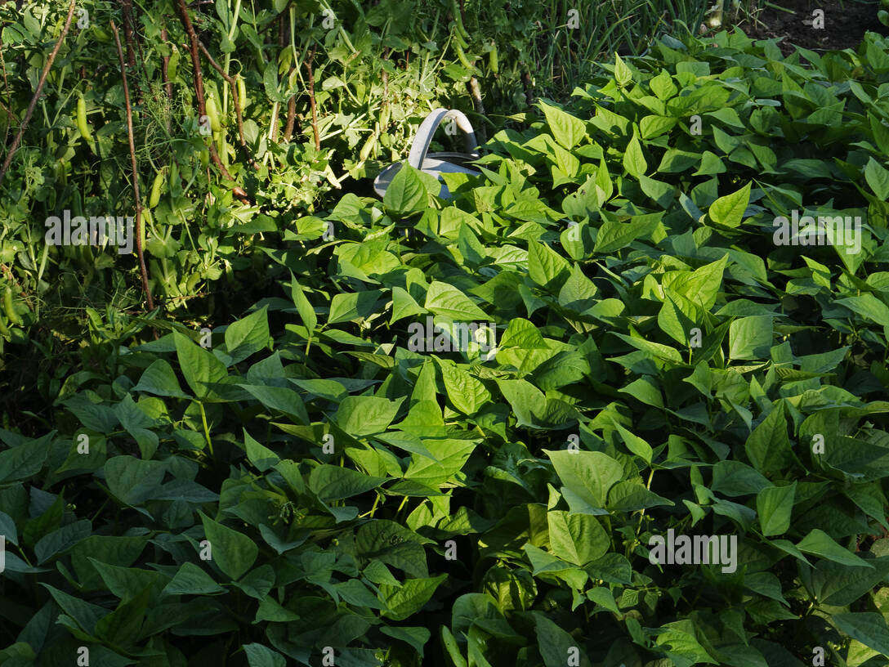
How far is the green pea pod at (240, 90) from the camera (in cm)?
294.7
